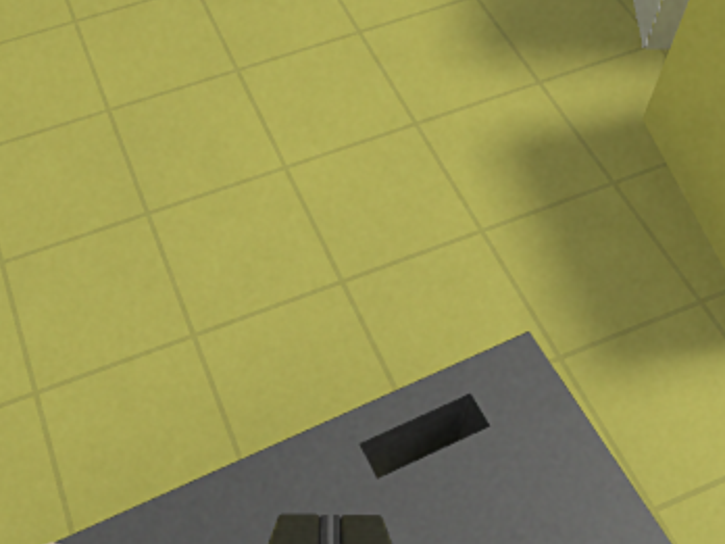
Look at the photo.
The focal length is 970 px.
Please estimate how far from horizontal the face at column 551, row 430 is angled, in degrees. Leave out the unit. 0
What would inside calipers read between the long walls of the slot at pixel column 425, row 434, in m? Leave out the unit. 0.010
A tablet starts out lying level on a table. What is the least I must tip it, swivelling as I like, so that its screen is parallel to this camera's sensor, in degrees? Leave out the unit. 31
